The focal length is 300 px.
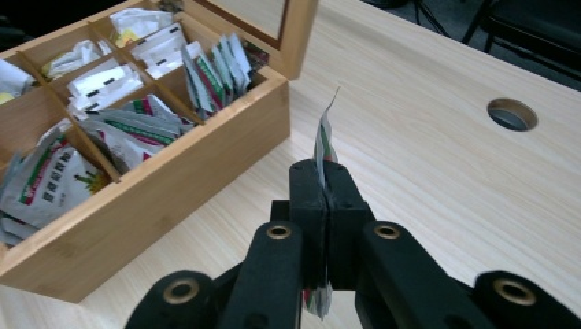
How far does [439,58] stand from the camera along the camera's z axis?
37.9 cm

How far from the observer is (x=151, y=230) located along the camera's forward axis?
0.776 feet

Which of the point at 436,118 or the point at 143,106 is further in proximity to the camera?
the point at 436,118

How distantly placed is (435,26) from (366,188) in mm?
1497

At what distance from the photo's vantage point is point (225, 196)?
27.2cm

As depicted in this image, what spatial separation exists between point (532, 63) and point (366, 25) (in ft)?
4.487

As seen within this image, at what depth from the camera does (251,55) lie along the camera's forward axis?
0.270 metres

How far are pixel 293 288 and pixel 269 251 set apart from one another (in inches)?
0.48

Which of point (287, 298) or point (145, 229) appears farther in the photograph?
point (145, 229)

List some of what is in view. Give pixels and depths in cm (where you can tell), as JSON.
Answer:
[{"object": "packet", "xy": [326, 135]}, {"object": "box", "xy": [171, 199], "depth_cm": 23.2}]

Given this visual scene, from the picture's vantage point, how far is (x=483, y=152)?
29.3 cm

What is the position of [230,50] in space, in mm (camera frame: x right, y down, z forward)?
(-50, -97, 253)

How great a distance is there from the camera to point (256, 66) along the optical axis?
259mm

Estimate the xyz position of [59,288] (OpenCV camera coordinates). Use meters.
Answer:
(-0.158, 0.085, 0.202)

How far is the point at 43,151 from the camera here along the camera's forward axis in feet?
0.685

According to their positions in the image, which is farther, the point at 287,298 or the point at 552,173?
the point at 552,173

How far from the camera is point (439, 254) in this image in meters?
0.238

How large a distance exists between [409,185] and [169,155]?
20.7 centimetres
